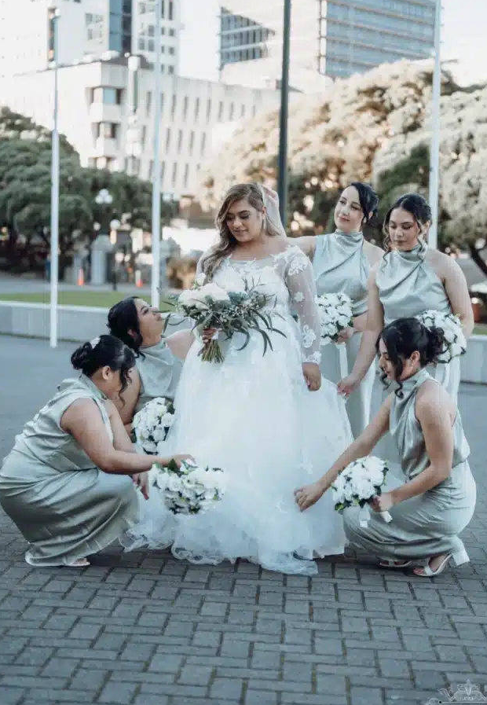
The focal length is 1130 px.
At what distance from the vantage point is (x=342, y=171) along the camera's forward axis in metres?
47.4

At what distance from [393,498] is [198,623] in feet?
4.39

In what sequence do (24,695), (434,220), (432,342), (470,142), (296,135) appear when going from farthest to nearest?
(296,135) → (470,142) → (434,220) → (432,342) → (24,695)

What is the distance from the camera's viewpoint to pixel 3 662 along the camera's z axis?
466 centimetres

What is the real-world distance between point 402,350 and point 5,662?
262cm

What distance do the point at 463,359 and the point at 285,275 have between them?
11764 millimetres

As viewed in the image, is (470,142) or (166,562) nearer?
(166,562)

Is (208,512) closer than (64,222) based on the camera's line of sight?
Yes

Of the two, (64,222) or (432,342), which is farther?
(64,222)

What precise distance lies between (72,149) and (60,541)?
249 ft

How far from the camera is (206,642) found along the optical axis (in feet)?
16.4

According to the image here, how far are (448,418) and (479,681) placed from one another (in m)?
1.72

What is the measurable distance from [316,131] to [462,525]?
41755 millimetres

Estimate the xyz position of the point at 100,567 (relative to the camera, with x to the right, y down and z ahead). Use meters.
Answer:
(-0.79, 1.20, 6.29)

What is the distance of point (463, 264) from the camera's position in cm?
6330

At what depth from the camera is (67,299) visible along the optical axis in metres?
42.9

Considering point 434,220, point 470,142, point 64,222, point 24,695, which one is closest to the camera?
point 24,695

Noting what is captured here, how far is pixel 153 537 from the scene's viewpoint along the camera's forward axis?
665cm

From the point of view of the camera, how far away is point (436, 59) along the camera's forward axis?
742 inches

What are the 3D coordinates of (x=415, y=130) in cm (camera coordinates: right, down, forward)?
(628, -810, 4124)

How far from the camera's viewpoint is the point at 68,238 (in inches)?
2872

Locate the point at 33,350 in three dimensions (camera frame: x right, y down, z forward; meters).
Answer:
(-4.13, -0.05, 22.23)

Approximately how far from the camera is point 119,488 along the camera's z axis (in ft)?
20.2
